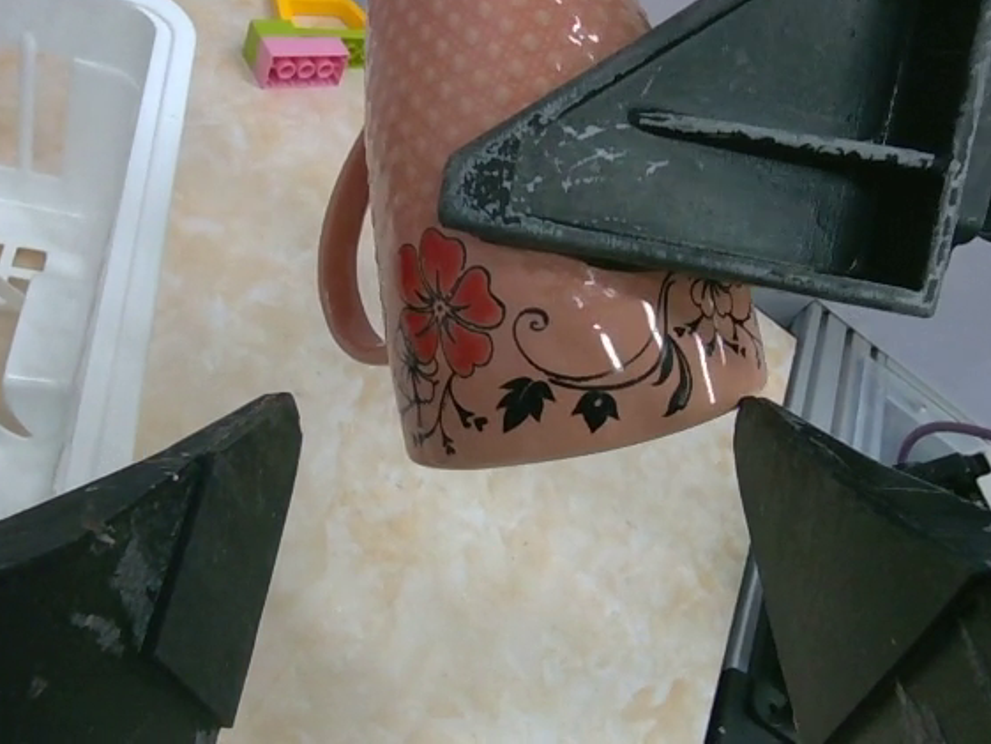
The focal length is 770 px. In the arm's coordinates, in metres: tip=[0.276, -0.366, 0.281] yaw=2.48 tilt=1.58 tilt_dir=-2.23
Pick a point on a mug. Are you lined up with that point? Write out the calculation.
Mug: pixel (560, 359)
Going straight down, the gripper lands at: (509, 419)
Gap right in the image ≈ 0.000 m
Gap up in the image ≈ -0.001 m
Image right, in the arm's axes = (cos(yaw), sin(yaw)) = (cos(2.48), sin(2.48)) = (-0.789, 0.614)
Image up, in the arm's axes = (-sin(yaw), cos(yaw)) = (-0.614, -0.789)
Move = gap right × image right + gap up × image up = 0.000 × (-0.789, 0.614) + (-0.001) × (-0.614, -0.789) = (0.001, 0.001) m
Target = tip + move = (0.276, -0.366) + (0.001, 0.001) = (0.277, -0.365) m
Distance to move = √(0.001² + 0.001²) = 0.001 m
Lined up (within 0.02 m)? 0.001 < 0.02, so yes
